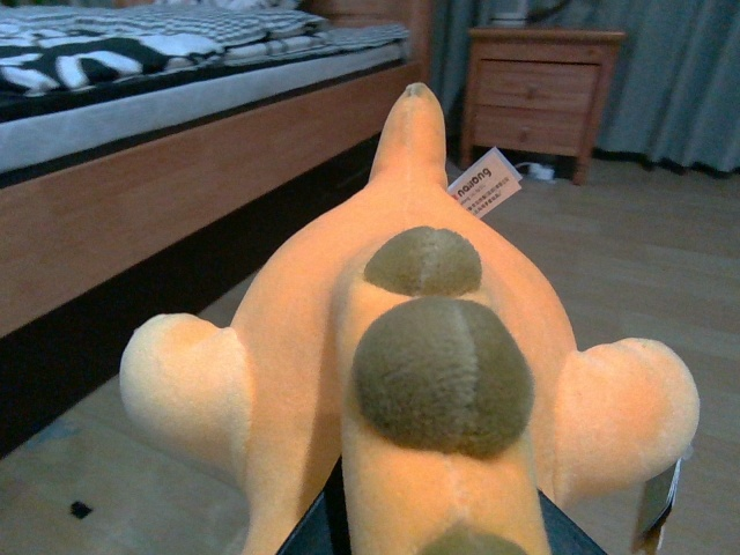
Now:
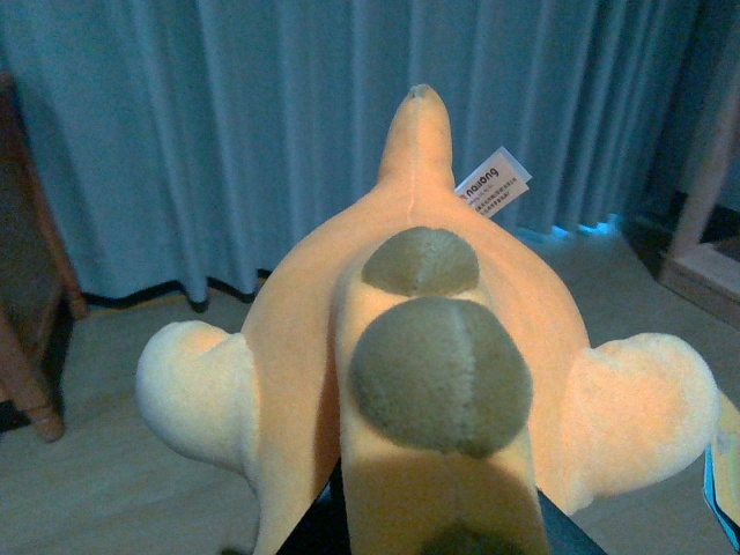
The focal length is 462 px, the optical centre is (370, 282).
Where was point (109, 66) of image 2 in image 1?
hidden
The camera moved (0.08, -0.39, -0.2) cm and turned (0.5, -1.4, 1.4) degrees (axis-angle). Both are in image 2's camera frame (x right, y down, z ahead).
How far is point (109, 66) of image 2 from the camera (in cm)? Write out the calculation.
Same point in image 1: hidden, so can't triangulate
Estimated depth ~ 79.6 cm
